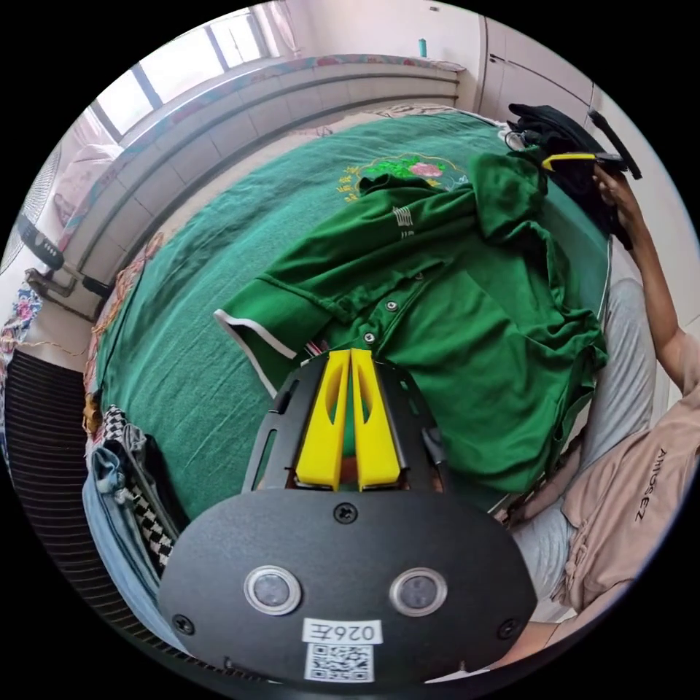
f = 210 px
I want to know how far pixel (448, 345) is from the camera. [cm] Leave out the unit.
21.1

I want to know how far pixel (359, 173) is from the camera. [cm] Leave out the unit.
32.1

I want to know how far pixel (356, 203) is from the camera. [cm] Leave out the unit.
25.3

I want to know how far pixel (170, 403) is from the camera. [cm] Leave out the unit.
25.2

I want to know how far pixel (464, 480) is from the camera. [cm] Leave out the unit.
17.7

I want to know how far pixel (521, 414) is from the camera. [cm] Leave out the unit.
18.0

